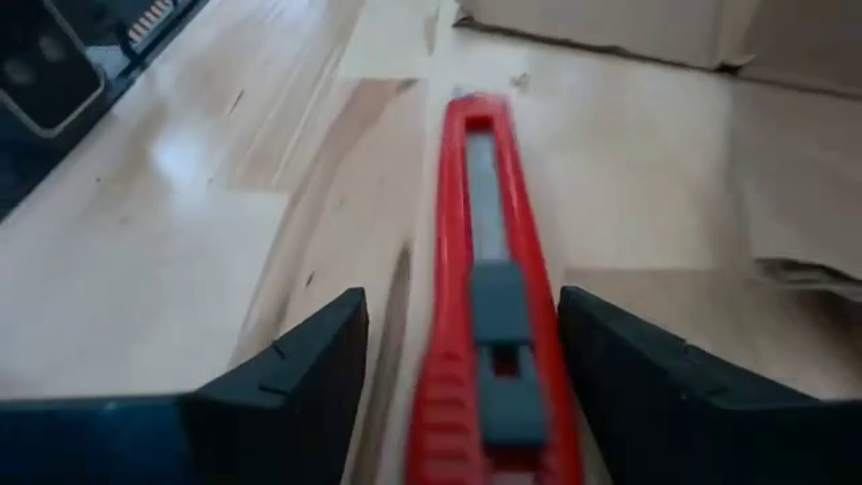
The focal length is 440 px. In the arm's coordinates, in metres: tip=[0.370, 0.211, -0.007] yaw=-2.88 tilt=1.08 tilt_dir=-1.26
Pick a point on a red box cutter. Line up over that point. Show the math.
Red box cutter: at (488, 310)
Spot straight below the gripper: (473, 318)
Gap right in the picture ≈ 0.003 m
Gap up in the picture ≈ -0.004 m
Picture right, in the arm's axes = (cos(yaw), sin(yaw)) = (cos(-2.88), sin(-2.88)) = (-0.966, -0.259)
Picture up, in the arm's axes = (-sin(yaw), cos(yaw)) = (0.259, -0.966)
Move = gap right × picture right + gap up × picture up = 0.003 × (-0.966, -0.259) + (-0.004) × (0.259, -0.966) = (-0.004, 0.003) m
New position = tip + move = (0.370, 0.211) + (-0.004, 0.003) = (0.366, 0.214) m
Length of the move = √((-0.004)² + 0.003²) = 0.005 m
Already lined up (within 0.02 m)? 0.005 < 0.02, so yes
